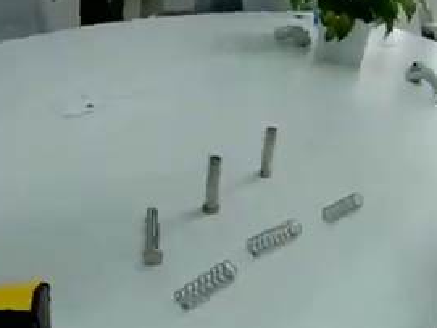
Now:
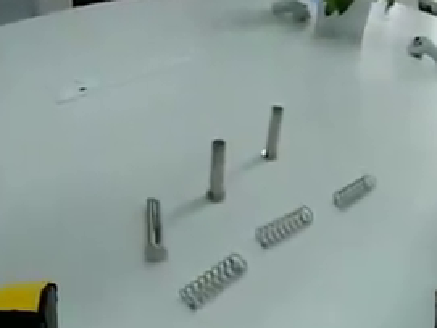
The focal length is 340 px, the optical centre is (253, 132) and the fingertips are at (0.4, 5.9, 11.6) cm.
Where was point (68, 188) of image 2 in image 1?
[71, 192]
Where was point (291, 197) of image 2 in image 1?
[281, 212]
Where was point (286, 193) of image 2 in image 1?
[277, 207]
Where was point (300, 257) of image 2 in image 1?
[289, 266]
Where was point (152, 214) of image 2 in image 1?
[151, 222]
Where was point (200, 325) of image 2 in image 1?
[194, 327]
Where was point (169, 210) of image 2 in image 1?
[166, 219]
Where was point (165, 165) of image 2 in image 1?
[163, 177]
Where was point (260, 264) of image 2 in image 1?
[250, 271]
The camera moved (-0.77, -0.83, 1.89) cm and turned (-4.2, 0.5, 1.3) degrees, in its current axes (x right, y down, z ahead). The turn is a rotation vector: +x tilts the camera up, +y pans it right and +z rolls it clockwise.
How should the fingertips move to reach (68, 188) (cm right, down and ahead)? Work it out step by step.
Match in image 1: (71, 192)
Lens distortion: too large to triangulate
Depth by eye ≈ 28.6 cm
Right of the camera ≈ -17.5 cm
Down from the camera ≈ 5.2 cm
From the fingertips = (right, down, depth) - fingertips = (-17.5, 5.2, 28.6) - (0.4, 5.9, 11.6) = (-17.9, -0.7, 17.0) cm
Between the fingers? no
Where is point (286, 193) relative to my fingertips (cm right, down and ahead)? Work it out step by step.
Match in image 1: (277, 207)
Lens distortion: small
With the camera's turn undone = (277, 207) rotated by (4.2, -0.5, -1.3) degrees = (275, 181)
Shift in y = 181 - 193 = -12 px
Pixels from centre = 181 - 132 = 49 px
Depth = (focal length × move down - pixels from centre × move ahead) / shift = (340 × (-0.83) - 49 × 1.89) / (-12) = (-282.2 - 92.61) / (-12) = -374.81 / (-12) = 31.2 cm
Right of the camera = (x - centre x) × depth / focal length = (286 - 253) × 31.2 / 340 = 3.0 cm
Down from the camera = (y - centre y) × depth / focal length = (193 - 132) × 31.2 / 340 = 5.6 cm
From the fingertips = (right, down, depth) - fingertips = (3.0, 5.6, 31.2) - (0.4, 5.9, 11.6) = (2.6, -0.3, 19.6) cm
Between the fingers? no
